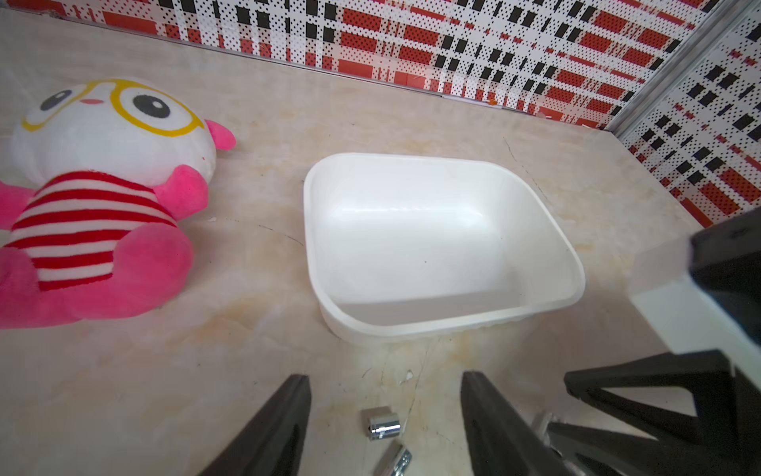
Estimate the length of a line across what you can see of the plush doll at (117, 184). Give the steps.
Actual size ≈ 16.1 cm
Edge pixels: (117, 78), (117, 317)
Size in the image = 317 - 78 = 239 px
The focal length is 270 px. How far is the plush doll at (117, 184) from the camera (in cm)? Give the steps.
Distance = focal length * actual size / size in the image = 270 * 16.1 / 239 = 18.2 cm
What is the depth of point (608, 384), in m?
0.16
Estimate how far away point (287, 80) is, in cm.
42.6
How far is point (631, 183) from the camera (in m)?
0.53
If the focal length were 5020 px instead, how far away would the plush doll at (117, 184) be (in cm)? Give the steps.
Distance = focal length * actual size / size in the image = 5020 * 16.1 / 239 = 338.2 cm
